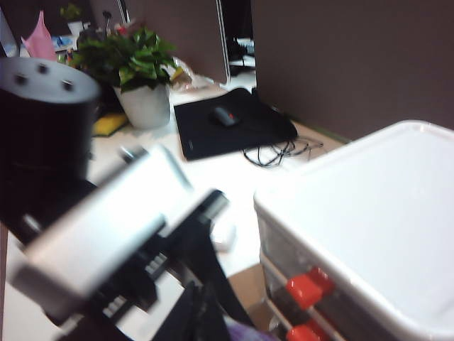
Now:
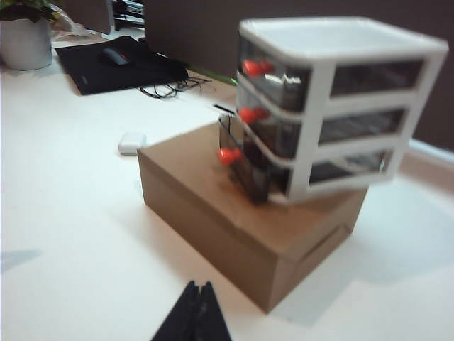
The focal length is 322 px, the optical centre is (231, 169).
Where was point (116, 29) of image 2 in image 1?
[234, 76]
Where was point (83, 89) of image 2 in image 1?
[188, 155]
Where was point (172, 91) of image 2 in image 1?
[277, 156]
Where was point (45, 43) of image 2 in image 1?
[163, 104]
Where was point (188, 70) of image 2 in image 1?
[298, 127]
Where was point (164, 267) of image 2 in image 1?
out of view
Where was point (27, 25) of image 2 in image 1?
[146, 92]
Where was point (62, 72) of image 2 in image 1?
[175, 132]
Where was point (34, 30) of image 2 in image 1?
[153, 95]
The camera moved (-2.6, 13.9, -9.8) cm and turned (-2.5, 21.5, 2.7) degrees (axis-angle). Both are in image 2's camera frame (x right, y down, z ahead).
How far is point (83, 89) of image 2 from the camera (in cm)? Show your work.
Same point in image 1: (188, 155)
Lens distortion: small
With the camera's turn undone = (188, 155) rotated by (2.5, -21.5, -2.7) degrees = (50, 143)
Disparity in y = 143 - 89 = 54 px
Pixels from centre = 143 - 169 = -26 px
Depth = (focal length × move down - pixels from centre × move ahead) / disparity = (322 × 13.9 - (-26) × (-9.8)) / 54 = (4475.8 - 254.8) / 54 = 4221 / 54 = 78.2 cm
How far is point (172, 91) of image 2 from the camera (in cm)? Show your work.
Same point in image 1: (277, 156)
Lens distortion: small
With the camera's turn undone = (277, 156) rotated by (2.5, -21.5, -2.7) degrees = (153, 142)
Disparity in y = 142 - 91 = 51 px
Pixels from centre = 142 - 169 = -27 px
Depth = (focal length × move down - pixels from centre × move ahead) / disparity = (322 × 13.9 - (-27) × (-9.8)) / 51 = (4475.8 - 264.6) / 51 = 4211.2 / 51 = 82.6 cm
